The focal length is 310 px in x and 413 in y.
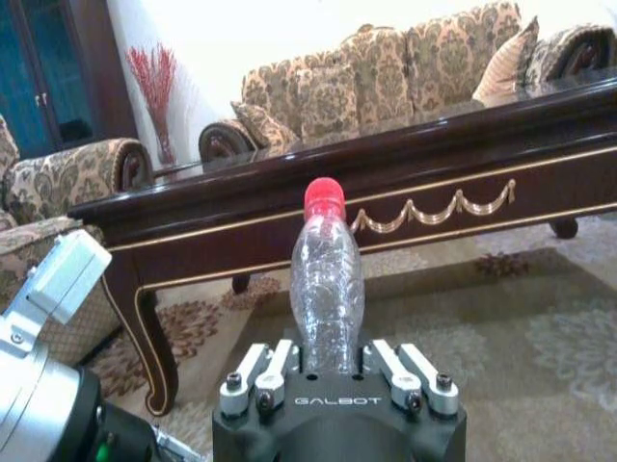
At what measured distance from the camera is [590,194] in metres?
0.665

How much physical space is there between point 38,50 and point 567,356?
3602 millimetres

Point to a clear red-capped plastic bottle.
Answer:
[327, 290]

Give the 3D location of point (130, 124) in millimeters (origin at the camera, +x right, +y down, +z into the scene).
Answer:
(-1657, -764, 2831)

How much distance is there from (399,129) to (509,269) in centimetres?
84.6

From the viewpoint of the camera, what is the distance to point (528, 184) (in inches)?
26.61

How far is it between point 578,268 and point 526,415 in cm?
69.8

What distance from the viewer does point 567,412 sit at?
672 mm

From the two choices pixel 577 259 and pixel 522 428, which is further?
pixel 577 259

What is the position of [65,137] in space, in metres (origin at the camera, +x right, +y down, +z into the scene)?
(-2.093, -0.628, 2.622)

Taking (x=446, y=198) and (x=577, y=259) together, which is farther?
(x=577, y=259)

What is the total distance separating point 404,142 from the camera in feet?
2.204

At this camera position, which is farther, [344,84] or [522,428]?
[344,84]

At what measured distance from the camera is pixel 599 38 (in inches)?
60.13

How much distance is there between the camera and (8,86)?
8.547 feet

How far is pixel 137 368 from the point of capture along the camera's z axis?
117.1cm

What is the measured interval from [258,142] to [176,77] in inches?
52.88

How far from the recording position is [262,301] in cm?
143.3
